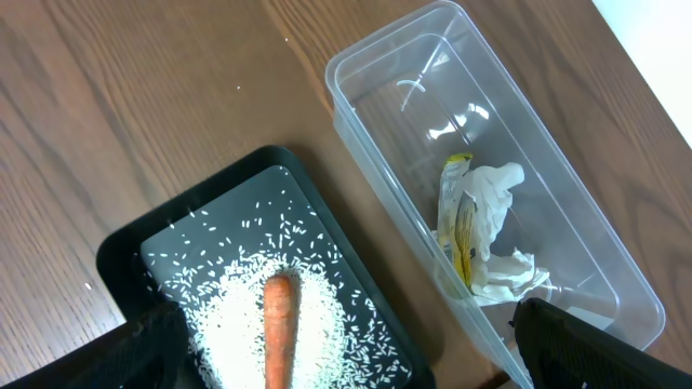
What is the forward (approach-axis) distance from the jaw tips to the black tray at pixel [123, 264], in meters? About 0.183 meters.
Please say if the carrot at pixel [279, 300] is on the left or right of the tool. Left!
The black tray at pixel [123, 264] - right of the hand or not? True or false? False
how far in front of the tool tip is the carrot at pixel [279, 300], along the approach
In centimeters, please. The carrot at pixel [279, 300] is 16.7 centimeters ahead.
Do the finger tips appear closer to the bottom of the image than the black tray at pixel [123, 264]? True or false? True.
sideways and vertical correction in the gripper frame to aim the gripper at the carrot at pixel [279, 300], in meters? You'd move 0.060 meters left and 0.149 meters down.
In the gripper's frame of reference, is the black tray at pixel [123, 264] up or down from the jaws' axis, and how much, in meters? Shift 0.122 meters down.
